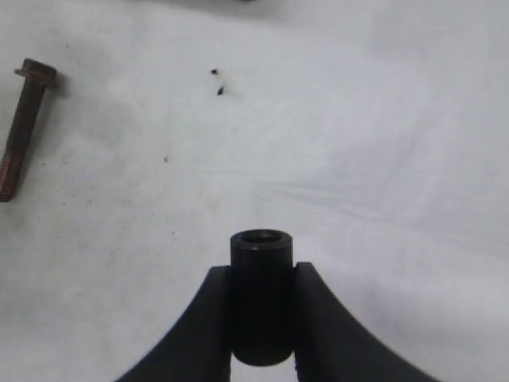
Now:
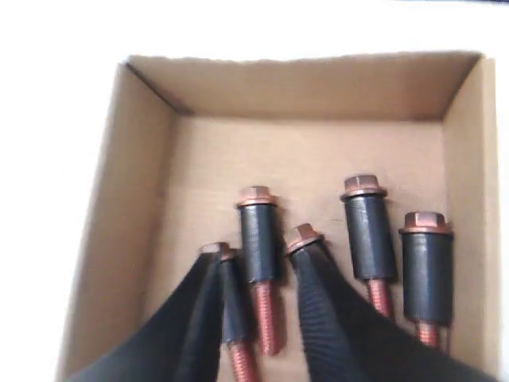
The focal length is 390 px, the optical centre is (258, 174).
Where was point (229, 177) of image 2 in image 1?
out of view
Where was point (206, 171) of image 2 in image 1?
out of view
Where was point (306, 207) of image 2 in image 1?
out of view
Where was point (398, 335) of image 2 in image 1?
on the gripper
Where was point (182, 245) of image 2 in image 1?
out of view
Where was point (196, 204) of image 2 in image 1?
out of view
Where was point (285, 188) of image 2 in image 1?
out of view
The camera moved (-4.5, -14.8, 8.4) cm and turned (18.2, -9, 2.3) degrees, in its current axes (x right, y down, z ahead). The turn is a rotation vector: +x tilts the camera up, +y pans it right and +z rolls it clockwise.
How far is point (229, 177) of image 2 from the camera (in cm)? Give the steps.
Match in image 1: out of view, so can't triangulate
Depth: about 19.5 cm
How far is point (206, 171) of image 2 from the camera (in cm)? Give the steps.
Match in image 1: out of view, so can't triangulate
Depth: about 19.9 cm
